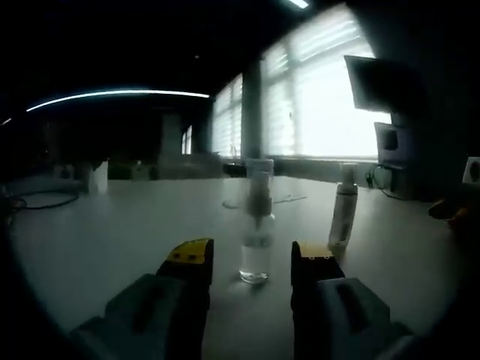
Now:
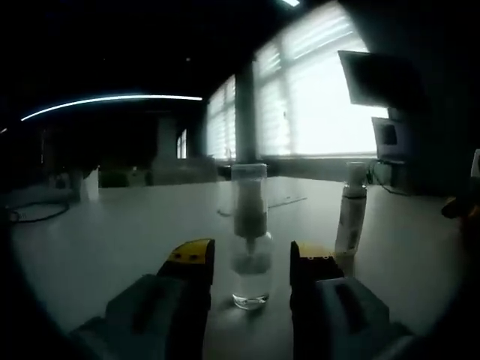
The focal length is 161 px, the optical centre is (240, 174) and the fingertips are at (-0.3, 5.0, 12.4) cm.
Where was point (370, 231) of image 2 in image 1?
[368, 232]
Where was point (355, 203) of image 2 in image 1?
[348, 199]
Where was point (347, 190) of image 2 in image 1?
[341, 187]
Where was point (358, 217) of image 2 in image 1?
[349, 211]
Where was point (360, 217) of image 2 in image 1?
[351, 211]
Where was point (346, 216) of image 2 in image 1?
[339, 210]
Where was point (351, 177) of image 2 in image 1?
[344, 175]
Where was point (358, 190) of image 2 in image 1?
[350, 187]
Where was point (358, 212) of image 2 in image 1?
[350, 207]
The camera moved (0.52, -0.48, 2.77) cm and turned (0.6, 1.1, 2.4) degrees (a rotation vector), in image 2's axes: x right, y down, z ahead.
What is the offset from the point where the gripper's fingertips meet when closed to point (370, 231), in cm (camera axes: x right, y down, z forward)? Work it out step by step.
Same point in image 1: (368, 232)
Lens distortion: too large to triangulate
Depth ≈ 19.6 cm
Right of the camera ≈ 22.8 cm
Down from the camera ≈ 9.9 cm
From the fingertips = (right, down, depth) - fingertips = (22.8, 9.9, 19.6) - (-0.3, 5.0, 12.4) = (23.1, 4.9, 7.2) cm
Between the fingers? no
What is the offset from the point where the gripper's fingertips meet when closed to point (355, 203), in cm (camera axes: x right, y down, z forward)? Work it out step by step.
Same point in image 1: (348, 199)
Lens distortion: too large to triangulate
Depth ≈ 14.4 cm
Right of the camera ≈ 13.0 cm
Down from the camera ≈ 3.3 cm
From the fingertips = (right, down, depth) - fingertips = (13.0, 3.3, 14.4) - (-0.3, 5.0, 12.4) = (13.3, -1.7, 2.0) cm
Between the fingers? no
